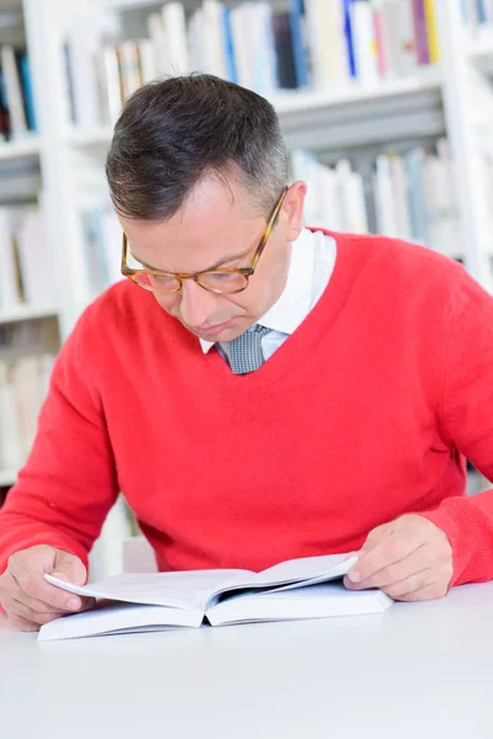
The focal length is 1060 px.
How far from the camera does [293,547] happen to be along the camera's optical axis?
1.32 m

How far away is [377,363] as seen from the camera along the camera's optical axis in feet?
4.27

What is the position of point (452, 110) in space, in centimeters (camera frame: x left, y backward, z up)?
(-45, -230, 56)

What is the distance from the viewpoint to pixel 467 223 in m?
2.30

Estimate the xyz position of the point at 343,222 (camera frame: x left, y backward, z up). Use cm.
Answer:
(-22, -244, 34)

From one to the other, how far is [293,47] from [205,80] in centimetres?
136

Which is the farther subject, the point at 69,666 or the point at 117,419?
the point at 117,419

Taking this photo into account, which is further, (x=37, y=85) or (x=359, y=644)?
(x=37, y=85)

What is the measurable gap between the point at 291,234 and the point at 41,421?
0.46 meters

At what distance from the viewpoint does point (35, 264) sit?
259 cm

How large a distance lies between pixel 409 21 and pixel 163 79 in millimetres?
1327

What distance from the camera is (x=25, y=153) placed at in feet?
8.35

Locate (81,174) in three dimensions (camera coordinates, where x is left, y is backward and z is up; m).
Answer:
(0.40, -2.60, 0.48)

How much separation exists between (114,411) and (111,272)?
119 cm

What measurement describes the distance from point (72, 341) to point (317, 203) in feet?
3.62

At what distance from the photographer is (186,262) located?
1.10 metres

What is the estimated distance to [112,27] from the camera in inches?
104

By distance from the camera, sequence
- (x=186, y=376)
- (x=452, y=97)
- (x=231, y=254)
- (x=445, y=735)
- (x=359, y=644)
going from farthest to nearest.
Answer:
1. (x=452, y=97)
2. (x=186, y=376)
3. (x=231, y=254)
4. (x=359, y=644)
5. (x=445, y=735)

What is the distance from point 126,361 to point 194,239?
36 centimetres

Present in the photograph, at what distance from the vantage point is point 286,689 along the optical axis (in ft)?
2.57

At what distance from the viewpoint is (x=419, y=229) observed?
7.88 feet

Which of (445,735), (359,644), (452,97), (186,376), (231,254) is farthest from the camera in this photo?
(452,97)

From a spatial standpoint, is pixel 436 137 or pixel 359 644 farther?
pixel 436 137
